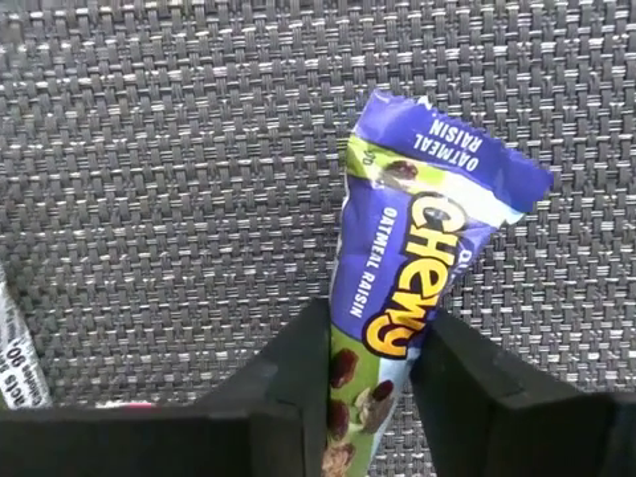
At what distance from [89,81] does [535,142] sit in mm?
115

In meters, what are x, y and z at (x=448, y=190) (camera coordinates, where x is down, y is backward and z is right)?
(-0.009, -0.079, 0.024)

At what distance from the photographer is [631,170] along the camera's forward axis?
0.108 m

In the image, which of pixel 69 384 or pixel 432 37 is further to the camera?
pixel 69 384

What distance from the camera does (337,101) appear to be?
0.354 ft

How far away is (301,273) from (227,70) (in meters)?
0.056

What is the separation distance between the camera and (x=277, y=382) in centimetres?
6.3

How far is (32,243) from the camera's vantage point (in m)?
0.123

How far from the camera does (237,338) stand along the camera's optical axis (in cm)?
12.5

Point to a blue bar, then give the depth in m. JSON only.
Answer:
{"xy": [407, 286], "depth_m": 0.082}

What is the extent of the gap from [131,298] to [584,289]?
129 millimetres

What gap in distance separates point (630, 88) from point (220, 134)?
10.3 cm

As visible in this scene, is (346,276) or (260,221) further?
(260,221)

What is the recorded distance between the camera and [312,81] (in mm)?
107

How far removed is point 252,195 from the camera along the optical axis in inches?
4.48

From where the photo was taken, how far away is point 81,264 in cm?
12.4

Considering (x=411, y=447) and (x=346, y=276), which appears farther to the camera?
(x=411, y=447)

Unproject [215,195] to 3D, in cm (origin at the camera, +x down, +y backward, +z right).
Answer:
(-1.1, -11.4, -2.7)
